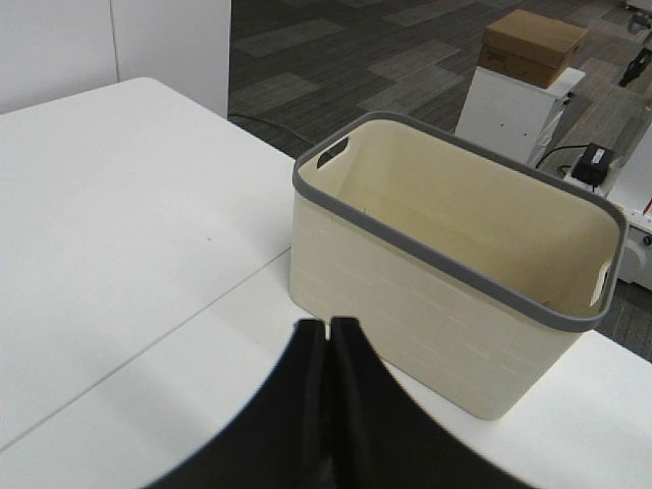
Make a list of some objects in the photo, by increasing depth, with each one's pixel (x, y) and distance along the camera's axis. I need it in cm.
- beige storage bin: [471, 270], 49.5 cm
- white cabinet: [50, 50], 98.3 cm
- white cabinet: [183, 45], 129.4 cm
- white cabinet: [631, 192], 199.6 cm
- brown cardboard box: [525, 46], 213.6 cm
- black power adapter: [592, 168], 216.6 cm
- white cabinet: [517, 120], 229.1 cm

